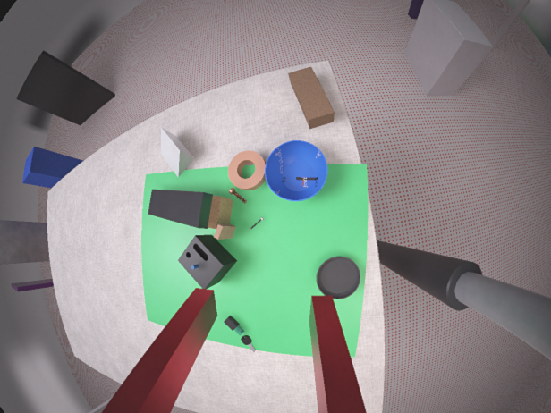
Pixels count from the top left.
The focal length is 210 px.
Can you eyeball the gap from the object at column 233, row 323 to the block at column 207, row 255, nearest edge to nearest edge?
6.3 cm.

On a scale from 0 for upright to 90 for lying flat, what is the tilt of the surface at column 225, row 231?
1°.

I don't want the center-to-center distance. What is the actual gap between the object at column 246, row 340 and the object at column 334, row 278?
15.9 cm.

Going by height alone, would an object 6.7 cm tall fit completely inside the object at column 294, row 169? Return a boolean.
False

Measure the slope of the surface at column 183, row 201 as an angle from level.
19°.

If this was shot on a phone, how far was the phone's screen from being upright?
76°.

